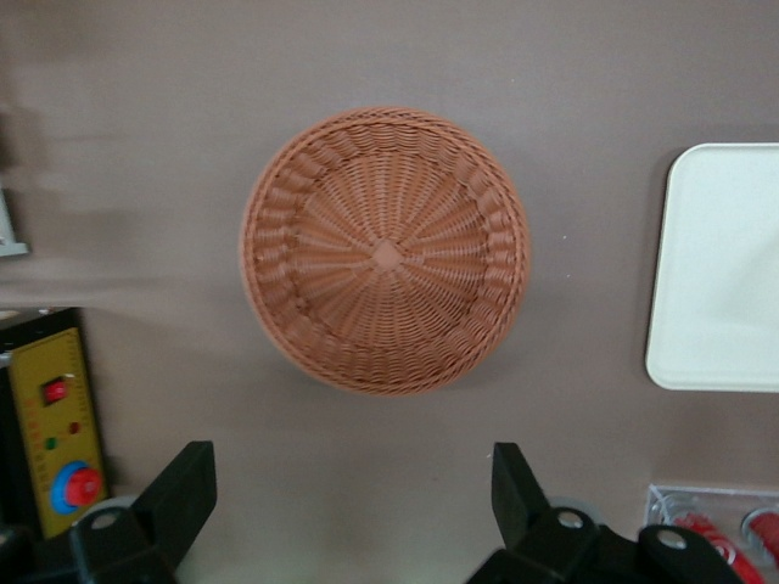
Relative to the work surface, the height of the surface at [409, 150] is 1.7 cm.
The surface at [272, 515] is 0.0 cm above the work surface.
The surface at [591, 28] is 0.0 cm above the work surface.
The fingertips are 38.1 cm off the work surface.
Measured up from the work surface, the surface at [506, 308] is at 6.0 cm.
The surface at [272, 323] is 5.1 cm above the work surface.
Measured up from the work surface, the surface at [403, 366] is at 3.7 cm.
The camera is 52.9 cm above the work surface.
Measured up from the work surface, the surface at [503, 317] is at 5.9 cm.
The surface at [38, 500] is 10.7 cm above the work surface.
